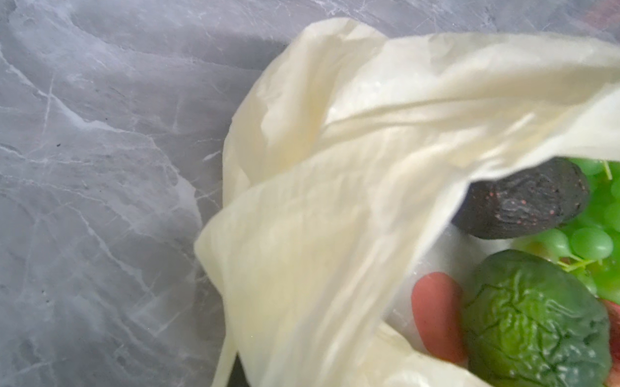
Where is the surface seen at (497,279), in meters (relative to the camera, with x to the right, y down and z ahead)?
(0.091, 0.039, 0.185)

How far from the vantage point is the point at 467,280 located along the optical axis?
8.55 inches

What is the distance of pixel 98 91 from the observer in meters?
0.170

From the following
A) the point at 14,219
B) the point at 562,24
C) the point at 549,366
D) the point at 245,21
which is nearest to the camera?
the point at 14,219

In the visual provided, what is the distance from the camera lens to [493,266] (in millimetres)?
190

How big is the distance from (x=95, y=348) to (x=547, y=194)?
9.22 inches

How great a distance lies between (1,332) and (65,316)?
0.024 metres

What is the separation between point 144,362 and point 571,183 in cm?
23.7

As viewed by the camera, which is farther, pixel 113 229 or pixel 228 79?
pixel 228 79

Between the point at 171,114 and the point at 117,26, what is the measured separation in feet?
0.225

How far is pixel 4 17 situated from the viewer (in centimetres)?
16.2

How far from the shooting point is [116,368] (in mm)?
135

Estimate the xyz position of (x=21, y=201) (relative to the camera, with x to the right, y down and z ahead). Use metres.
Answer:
(-0.138, 0.004, 0.139)

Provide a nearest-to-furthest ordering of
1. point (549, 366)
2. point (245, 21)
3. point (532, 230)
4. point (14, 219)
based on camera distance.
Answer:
1. point (14, 219)
2. point (549, 366)
3. point (532, 230)
4. point (245, 21)

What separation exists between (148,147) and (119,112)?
0.026 metres

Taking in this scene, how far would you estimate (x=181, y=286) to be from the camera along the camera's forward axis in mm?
156

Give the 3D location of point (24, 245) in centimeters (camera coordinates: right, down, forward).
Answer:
(-13.1, 2.2, 13.4)

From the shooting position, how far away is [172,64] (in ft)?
0.634

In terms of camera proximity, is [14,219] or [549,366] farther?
[549,366]

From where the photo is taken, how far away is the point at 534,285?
0.176 m

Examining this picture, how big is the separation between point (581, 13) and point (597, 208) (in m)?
0.294

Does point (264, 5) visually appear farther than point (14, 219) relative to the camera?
Yes

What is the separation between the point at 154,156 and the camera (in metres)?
0.171
